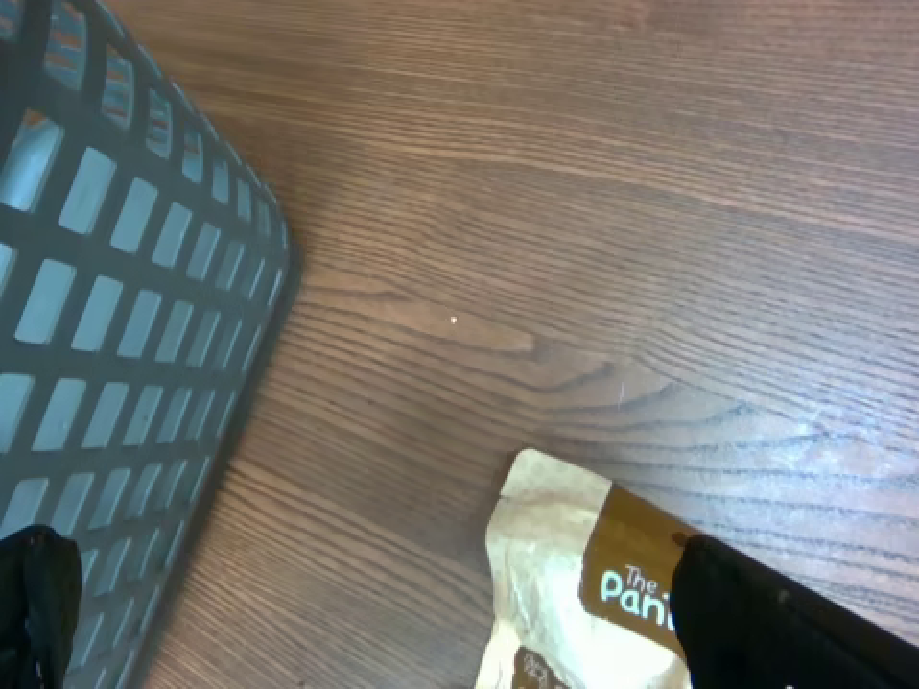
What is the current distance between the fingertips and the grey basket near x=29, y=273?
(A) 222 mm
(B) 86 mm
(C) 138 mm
C
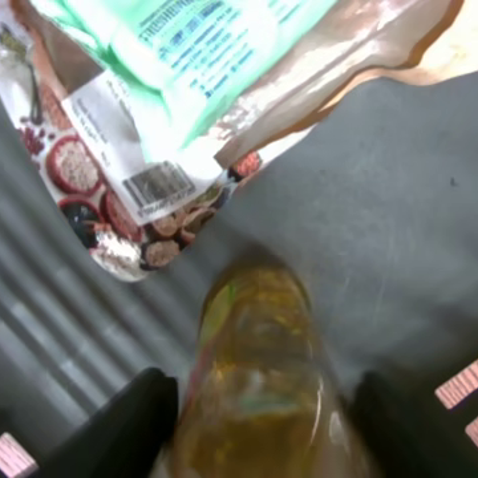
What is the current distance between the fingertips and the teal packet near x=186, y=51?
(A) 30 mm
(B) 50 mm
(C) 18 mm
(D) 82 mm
D
